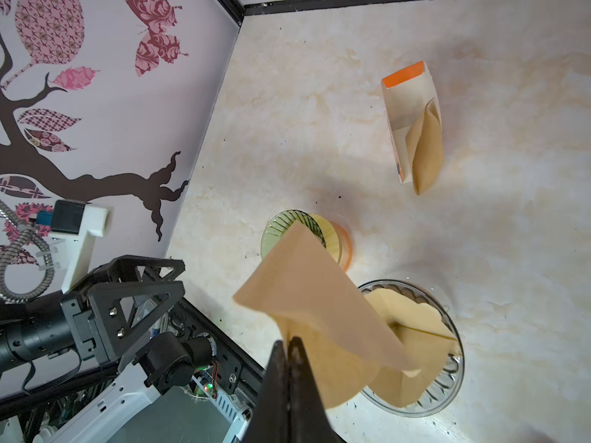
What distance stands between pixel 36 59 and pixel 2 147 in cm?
15.8

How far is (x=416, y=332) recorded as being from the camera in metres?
0.254

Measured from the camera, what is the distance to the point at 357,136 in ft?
1.510

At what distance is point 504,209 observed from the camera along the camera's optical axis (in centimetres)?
35.1

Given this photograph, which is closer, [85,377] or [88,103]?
[88,103]

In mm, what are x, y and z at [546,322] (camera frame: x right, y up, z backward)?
(309, -116, -324)

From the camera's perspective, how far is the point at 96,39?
46.5 centimetres

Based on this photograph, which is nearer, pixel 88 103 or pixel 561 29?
pixel 561 29

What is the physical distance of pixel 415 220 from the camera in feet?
1.317

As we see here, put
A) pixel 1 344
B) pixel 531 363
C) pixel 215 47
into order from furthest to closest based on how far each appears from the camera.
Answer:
1. pixel 215 47
2. pixel 531 363
3. pixel 1 344

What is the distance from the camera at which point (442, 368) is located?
0.214 meters

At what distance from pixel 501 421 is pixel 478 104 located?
405 millimetres

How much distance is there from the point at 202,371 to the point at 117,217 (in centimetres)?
40.8

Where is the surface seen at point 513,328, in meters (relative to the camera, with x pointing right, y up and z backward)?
(0.282, -0.129, -0.337)

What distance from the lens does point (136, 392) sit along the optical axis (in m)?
0.407

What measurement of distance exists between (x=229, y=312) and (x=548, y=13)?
0.712 m

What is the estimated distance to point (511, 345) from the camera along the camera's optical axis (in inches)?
13.25
